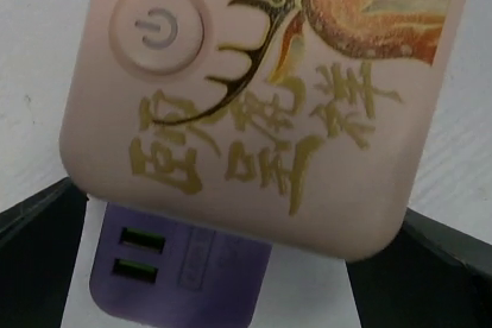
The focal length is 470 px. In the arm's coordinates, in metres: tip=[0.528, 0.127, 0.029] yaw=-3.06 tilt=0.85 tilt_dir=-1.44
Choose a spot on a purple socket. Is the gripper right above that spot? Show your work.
Purple socket: at (181, 281)
Spot straight below the gripper: (211, 184)
Error right in the picture ≈ -0.007 m
Error up in the picture ≈ -0.024 m
Picture right, in the arm's axes = (cos(yaw), sin(yaw)) = (cos(-3.06), sin(-3.06)) = (-0.997, -0.082)
Picture up, in the arm's axes = (-sin(yaw), cos(yaw)) = (0.082, -0.997)
Move = error right × picture right + error up × picture up = -0.007 × (-0.997, -0.082) + (-0.024) × (0.082, -0.997) = (0.005, 0.025) m
Target = tip + move = (0.528, 0.127) + (0.005, 0.025) = (0.533, 0.152) m
Length of the move = √(0.005² + 0.025²) = 0.025 m
Lined up (within 0.02 m)? 0.025 ≥ 0.02, so no
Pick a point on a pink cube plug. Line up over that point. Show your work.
Pink cube plug: at (270, 43)
Spot straight below the gripper: (211, 184)
Error right in the picture ≈ 0.014 m
Error up in the picture ≈ 0.033 m
Picture right, in the arm's axes = (cos(yaw), sin(yaw)) = (cos(-3.06), sin(-3.06)) = (-0.997, -0.082)
Picture up, in the arm's axes = (-sin(yaw), cos(yaw)) = (0.082, -0.997)
Move = error right × picture right + error up × picture up = 0.014 × (-0.997, -0.082) + 0.033 × (0.082, -0.997) = (-0.011, -0.034) m
Target = tip + move = (0.528, 0.127) + (-0.011, -0.034) = (0.517, 0.093) m
Length of the move = √((-0.011)² + (-0.034)²) = 0.036 m
Lined up already (within 0.02 m)? 0.036 ≥ 0.02, so no
